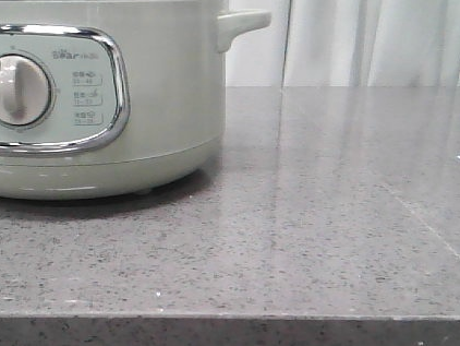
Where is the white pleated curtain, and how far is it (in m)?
(322, 30), 0.811 m
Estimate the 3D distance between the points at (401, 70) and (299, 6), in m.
0.187
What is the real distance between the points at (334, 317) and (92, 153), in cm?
17.3
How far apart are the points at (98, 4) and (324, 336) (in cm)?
21.9
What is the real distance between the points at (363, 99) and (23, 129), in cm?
68.9
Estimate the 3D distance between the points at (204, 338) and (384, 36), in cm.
71.5
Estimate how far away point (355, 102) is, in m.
0.868
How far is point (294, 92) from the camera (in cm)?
83.3
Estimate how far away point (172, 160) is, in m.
0.362
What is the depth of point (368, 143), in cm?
85.9
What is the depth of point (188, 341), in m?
0.256
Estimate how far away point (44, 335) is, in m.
0.255
